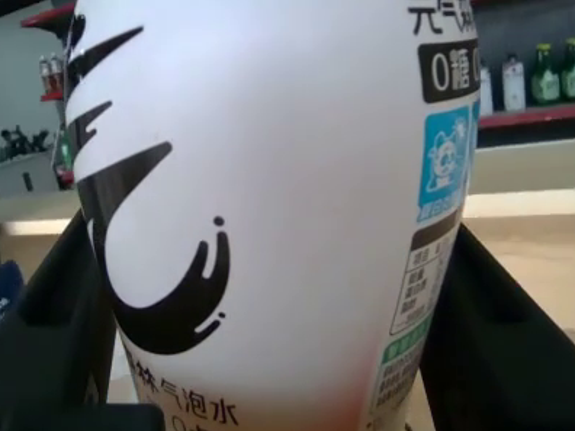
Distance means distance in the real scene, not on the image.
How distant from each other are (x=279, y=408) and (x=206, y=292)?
0.024m

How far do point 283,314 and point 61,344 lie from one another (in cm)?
3.6

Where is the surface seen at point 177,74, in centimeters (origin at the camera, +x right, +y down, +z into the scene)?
(-1.4, -1.8, 6.0)

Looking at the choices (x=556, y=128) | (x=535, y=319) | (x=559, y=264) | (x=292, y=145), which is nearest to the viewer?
(x=292, y=145)

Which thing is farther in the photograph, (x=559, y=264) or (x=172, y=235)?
(x=559, y=264)

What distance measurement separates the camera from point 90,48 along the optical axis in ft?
0.216

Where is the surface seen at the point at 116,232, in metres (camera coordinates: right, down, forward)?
(-0.026, 0.003, 0.072)

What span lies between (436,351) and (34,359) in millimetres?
73

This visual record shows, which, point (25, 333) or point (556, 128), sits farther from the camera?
point (556, 128)

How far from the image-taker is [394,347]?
0.272 feet

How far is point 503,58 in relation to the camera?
183.9 centimetres

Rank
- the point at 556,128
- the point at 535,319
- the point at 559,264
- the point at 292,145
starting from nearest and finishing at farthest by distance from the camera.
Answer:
the point at 292,145 < the point at 535,319 < the point at 559,264 < the point at 556,128

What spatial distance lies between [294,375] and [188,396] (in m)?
0.019

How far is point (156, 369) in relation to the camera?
8.2 centimetres

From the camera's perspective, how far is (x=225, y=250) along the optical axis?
6.8 cm

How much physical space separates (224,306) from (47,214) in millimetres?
646

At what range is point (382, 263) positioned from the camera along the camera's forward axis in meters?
0.073

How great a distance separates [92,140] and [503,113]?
1.961 m

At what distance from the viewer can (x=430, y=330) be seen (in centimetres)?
10.0

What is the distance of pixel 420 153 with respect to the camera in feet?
0.225

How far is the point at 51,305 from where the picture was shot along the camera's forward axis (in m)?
0.084

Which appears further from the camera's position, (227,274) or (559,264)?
(559,264)

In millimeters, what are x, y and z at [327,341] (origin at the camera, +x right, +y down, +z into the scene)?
(6, 19, 76)
